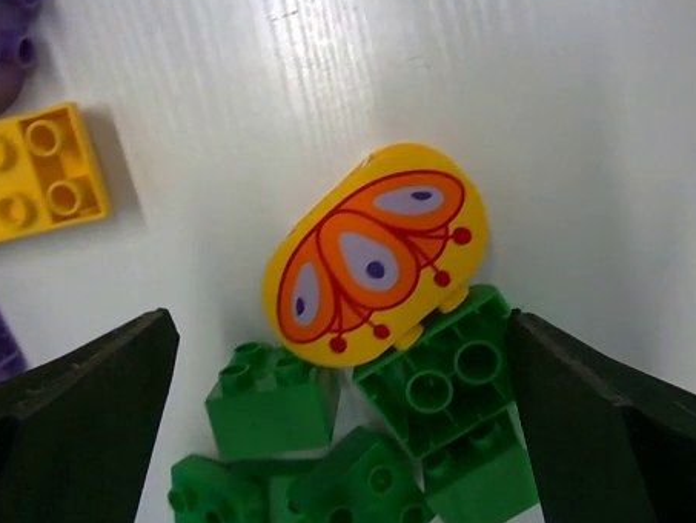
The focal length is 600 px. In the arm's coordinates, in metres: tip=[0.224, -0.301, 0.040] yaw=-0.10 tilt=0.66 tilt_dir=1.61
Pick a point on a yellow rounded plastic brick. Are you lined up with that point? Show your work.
Yellow rounded plastic brick: pixel (387, 249)
Where the gripper would land if it went straight down: (341, 322)
Error right in the image ≈ 0.012 m
Error up in the image ≈ 0.019 m
Image right, in the arm's axes = (cos(yaw), sin(yaw)) = (cos(-0.10), sin(-0.10)) = (0.995, -0.100)
Image up, in the arm's axes = (-sin(yaw), cos(yaw)) = (0.100, 0.995)
Move = error right * image right + error up * image up = 0.012 * (0.995, -0.100) + 0.019 * (0.100, 0.995) = (0.014, 0.018) m
New position = tip + move = (0.224, -0.301) + (0.014, 0.018) = (0.238, -0.283) m
Length of the move = sqrt(0.014^2 + 0.018^2) = 0.023 m
Lined up (within 0.02 m)? 0.023 >= 0.02, so no
